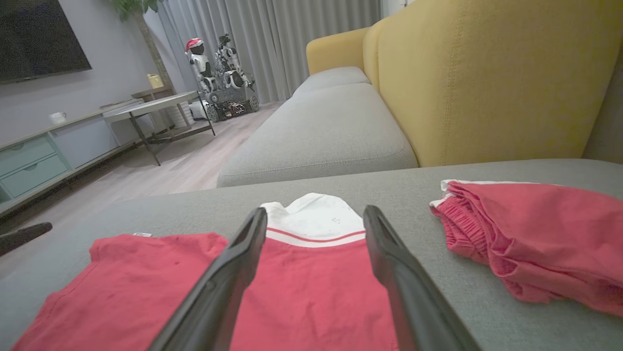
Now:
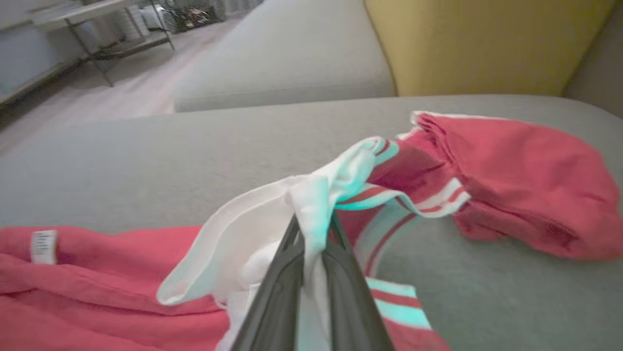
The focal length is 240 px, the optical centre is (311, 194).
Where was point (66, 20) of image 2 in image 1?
[130, 113]
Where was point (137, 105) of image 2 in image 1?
[179, 180]
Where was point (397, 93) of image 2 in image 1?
[420, 164]
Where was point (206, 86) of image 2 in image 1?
[247, 164]
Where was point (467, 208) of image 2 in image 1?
[515, 270]
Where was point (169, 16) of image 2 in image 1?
[212, 108]
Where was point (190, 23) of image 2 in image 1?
[229, 114]
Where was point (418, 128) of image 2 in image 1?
[451, 195]
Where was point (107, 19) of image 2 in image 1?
[161, 112]
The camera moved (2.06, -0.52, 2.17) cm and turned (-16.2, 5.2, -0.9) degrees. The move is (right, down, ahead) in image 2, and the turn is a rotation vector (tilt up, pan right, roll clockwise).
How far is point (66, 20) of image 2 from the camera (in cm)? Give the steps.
Same point in image 1: (130, 113)
Lens distortion: too large to triangulate
Estimated depth ≈ 140.1 cm
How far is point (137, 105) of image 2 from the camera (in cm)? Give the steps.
Same point in image 1: (179, 180)
Lens distortion: small
Without the rotation = (179, 180) rotated by (16.2, -5.2, 0.9) degrees = (140, 103)
Disparity in x = 140 − 137 = 3 px, too small to triangulate
Estimated depth ≈ 142.0 cm
